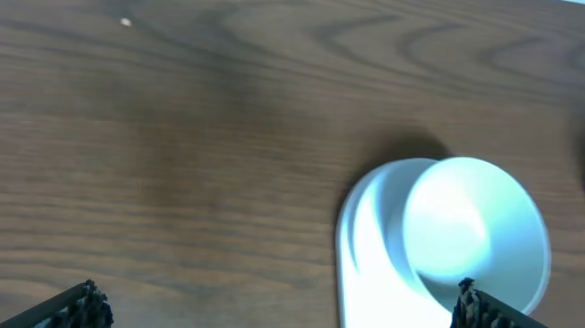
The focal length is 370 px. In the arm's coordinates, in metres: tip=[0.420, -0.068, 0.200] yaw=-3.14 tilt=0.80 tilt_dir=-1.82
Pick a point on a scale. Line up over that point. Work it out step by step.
Scale: at (395, 320)
Going straight down, the gripper lands at: (215, 301)
Gap right in the picture ≈ 0.140 m
Gap up in the picture ≈ -0.013 m
Picture right, in the arm's axes = (cos(yaw), sin(yaw)) = (cos(-3.14), sin(-3.14)) = (-1.000, -0.002)
Picture up, in the arm's axes = (-sin(yaw), cos(yaw)) = (0.002, -1.000)
Move = gap right × picture right + gap up × picture up = 0.140 × (-1.000, -0.002) + (-0.013) × (0.002, -1.000) = (-0.140, 0.013) m
Target = tip + move = (0.420, -0.068) + (-0.140, 0.013) = (0.280, -0.055) m
Length of the move = √((-0.140)² + 0.013²) = 0.141 m
Lined up already (within 0.02 m)? 0.141 ≥ 0.02, so no
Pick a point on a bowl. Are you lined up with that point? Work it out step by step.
Bowl: at (465, 226)
Going straight down, the gripper lands at: (215, 301)
Gap right in the picture ≈ 0.200 m
Gap up in the picture ≈ 0.062 m
Picture right, in the arm's axes = (cos(yaw), sin(yaw)) = (cos(-3.14), sin(-3.14)) = (-1.000, -0.002)
Picture up, in the arm's axes = (-sin(yaw), cos(yaw)) = (0.002, -1.000)
Move = gap right × picture right + gap up × picture up = 0.200 × (-1.000, -0.002) + 0.062 × (0.002, -1.000) = (-0.200, -0.062) m
Target = tip + move = (0.420, -0.068) + (-0.200, -0.062) = (0.220, -0.130) m
Length of the move = √((-0.200)² + (-0.062)²) = 0.209 m
Lined up (within 0.02 m)? 0.209 ≥ 0.02, so no
